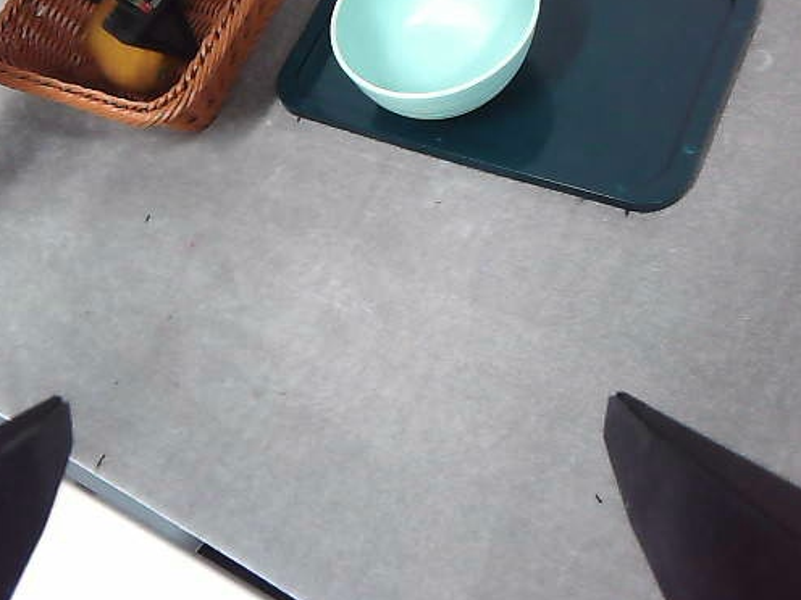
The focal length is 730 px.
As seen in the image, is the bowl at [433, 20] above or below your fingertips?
Above
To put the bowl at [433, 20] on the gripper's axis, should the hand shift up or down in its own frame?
Up
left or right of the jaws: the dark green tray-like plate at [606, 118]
Right
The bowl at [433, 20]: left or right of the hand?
Right
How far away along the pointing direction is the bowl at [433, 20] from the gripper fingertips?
387 mm
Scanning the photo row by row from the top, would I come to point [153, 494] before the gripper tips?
No
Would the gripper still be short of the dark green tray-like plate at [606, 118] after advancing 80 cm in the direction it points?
No
